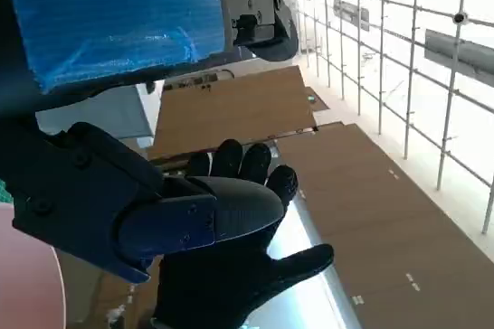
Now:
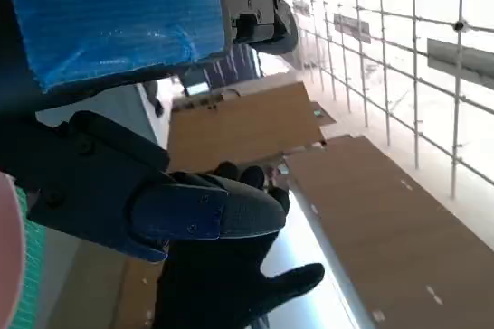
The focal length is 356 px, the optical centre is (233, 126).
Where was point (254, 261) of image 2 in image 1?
moved
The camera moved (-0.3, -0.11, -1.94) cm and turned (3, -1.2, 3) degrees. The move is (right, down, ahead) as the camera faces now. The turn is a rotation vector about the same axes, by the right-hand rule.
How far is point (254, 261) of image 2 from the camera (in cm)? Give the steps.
In image 1: it moved, so can't triangulate
Depth ≈ 31.3 cm
